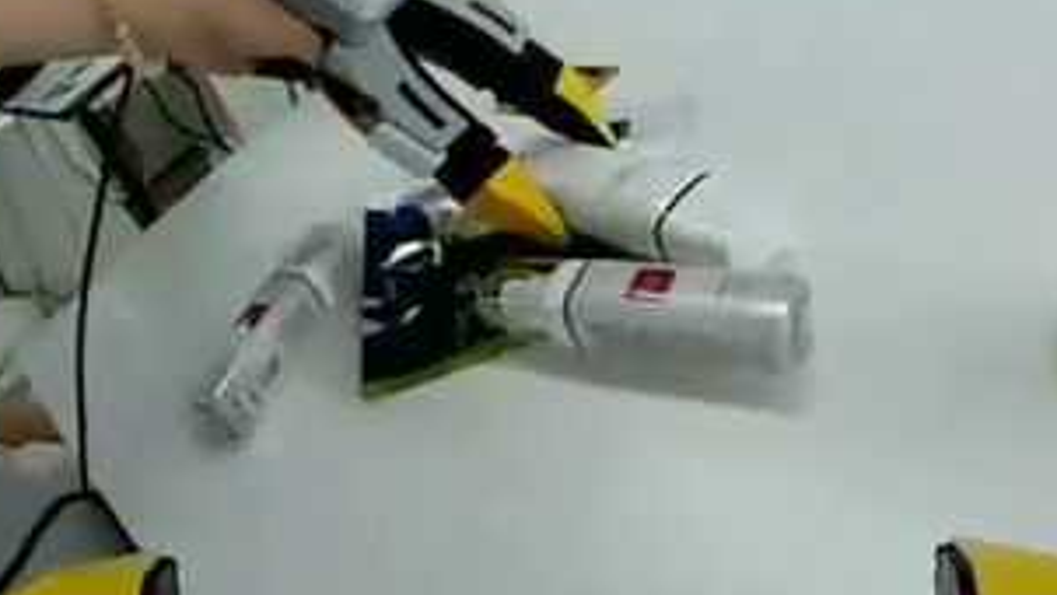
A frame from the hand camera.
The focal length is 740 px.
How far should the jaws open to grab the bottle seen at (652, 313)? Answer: 0.033 m
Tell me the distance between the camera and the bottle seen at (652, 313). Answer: 0.248 m
